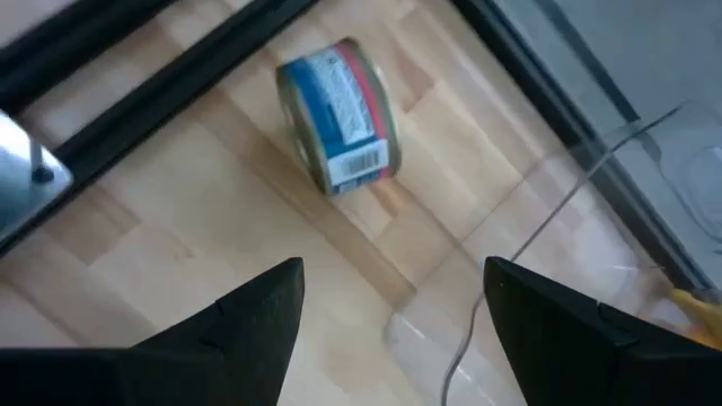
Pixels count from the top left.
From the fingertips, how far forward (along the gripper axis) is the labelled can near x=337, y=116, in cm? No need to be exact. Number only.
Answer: 9
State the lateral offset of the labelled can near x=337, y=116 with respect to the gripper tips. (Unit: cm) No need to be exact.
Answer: left by 2
